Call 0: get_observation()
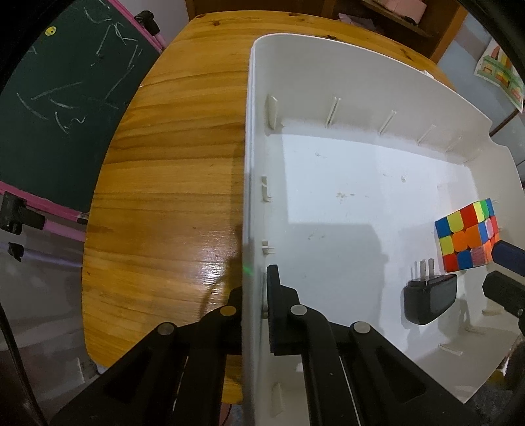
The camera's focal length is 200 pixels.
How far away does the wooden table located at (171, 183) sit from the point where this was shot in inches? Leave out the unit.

6.0

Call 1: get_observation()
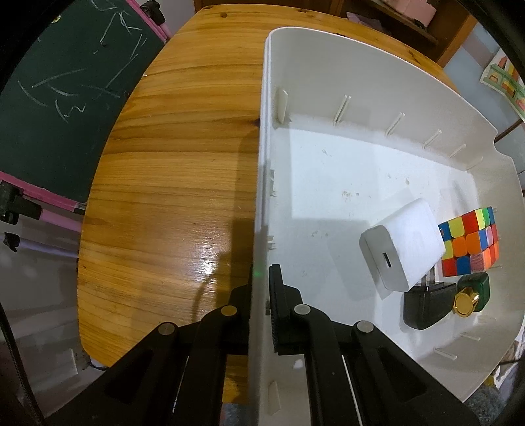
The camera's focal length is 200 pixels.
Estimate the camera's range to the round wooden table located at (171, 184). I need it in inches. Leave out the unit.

5.7

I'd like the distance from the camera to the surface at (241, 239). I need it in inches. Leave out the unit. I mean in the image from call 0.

5.7

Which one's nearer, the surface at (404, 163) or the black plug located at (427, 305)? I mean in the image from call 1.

black plug located at (427, 305)

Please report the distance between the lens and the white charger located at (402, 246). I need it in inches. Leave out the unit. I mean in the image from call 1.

4.3

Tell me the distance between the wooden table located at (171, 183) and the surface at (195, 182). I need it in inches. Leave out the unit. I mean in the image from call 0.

0.9

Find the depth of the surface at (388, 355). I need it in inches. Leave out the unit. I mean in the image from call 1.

1.9

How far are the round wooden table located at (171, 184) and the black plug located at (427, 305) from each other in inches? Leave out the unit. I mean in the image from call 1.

8.8

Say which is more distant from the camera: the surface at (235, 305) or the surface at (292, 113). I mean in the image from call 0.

surface at (292, 113)

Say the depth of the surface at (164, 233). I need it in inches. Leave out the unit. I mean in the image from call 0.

5.6

